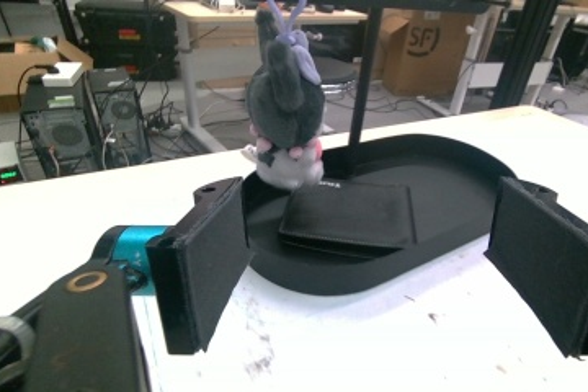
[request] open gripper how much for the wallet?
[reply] About 0.112 m.
